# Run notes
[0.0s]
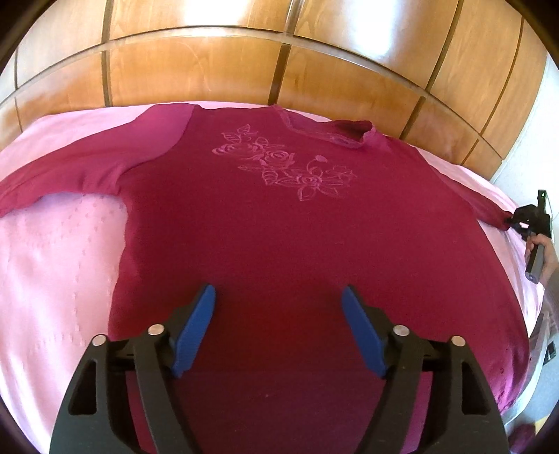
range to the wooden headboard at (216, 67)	31.7 cm
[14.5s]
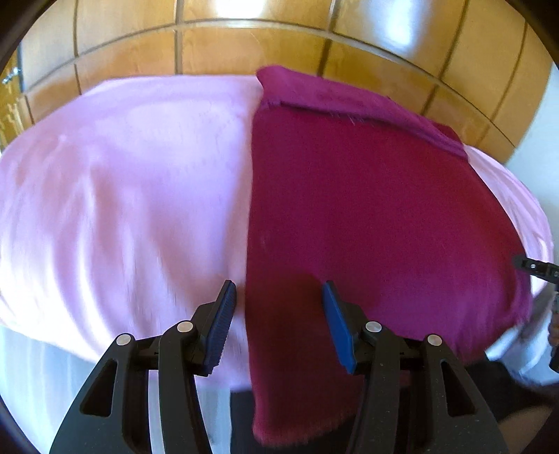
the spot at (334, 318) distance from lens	9.1 cm
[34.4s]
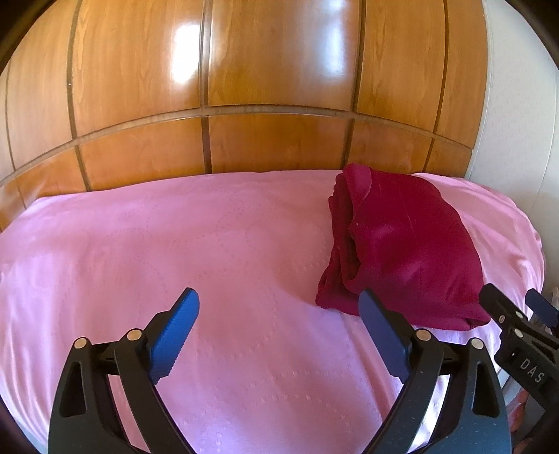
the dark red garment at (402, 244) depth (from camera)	18.2 cm
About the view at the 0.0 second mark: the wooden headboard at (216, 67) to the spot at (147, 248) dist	40.2 cm
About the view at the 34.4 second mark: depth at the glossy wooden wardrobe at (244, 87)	40.8 cm
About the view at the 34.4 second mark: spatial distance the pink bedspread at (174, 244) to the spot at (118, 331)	13.8 cm
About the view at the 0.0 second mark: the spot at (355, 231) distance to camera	15.1 cm
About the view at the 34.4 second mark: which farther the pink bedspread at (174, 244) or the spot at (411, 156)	the spot at (411, 156)
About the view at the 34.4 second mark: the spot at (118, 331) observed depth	15.2 cm
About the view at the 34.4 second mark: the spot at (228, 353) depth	15.6 cm
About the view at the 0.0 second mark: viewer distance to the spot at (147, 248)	10.8 cm
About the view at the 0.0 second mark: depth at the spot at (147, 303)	9.0 cm
